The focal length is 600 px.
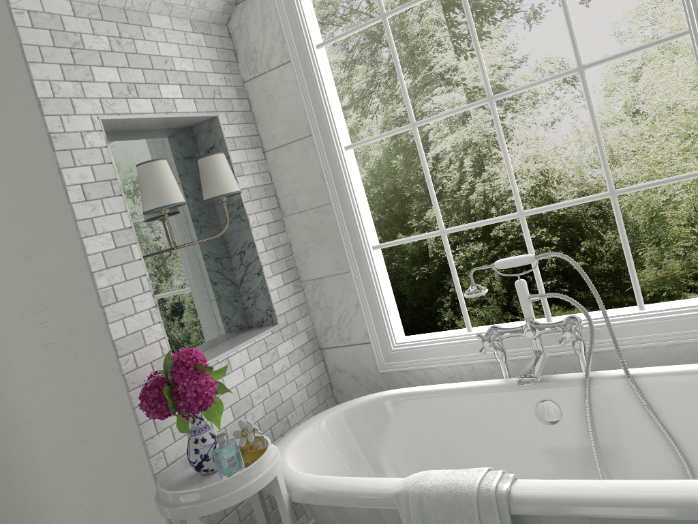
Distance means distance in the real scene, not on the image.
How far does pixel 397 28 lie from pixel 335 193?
569 cm

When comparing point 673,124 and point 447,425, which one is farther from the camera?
point 673,124

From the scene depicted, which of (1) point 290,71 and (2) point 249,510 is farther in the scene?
(1) point 290,71

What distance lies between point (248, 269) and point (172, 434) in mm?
950

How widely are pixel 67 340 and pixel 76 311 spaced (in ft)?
0.50

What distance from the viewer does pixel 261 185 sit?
10.4 ft

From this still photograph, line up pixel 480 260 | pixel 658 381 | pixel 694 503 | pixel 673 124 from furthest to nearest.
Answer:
pixel 480 260, pixel 673 124, pixel 658 381, pixel 694 503

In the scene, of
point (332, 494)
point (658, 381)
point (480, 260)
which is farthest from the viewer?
point (480, 260)

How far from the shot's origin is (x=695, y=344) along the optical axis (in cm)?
238

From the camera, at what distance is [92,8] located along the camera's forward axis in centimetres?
250

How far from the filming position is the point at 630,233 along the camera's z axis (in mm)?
7150

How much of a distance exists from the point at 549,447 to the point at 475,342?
1.92ft

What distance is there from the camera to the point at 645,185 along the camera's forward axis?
239cm

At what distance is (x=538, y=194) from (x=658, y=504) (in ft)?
21.1

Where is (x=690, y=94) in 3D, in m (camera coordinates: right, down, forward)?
(3.73, -1.55, 6.58)

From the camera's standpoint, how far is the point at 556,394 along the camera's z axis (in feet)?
7.89

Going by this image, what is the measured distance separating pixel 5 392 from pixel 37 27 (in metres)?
1.60

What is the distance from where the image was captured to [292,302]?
3.19 metres

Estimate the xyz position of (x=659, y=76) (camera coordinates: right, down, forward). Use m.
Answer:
(3.44, -1.77, 6.70)

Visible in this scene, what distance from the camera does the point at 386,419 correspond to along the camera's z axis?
2775 millimetres

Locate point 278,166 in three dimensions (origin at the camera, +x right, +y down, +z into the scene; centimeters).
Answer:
(-38, -37, 322)

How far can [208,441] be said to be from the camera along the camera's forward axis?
2134 millimetres

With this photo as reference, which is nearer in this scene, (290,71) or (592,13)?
(290,71)
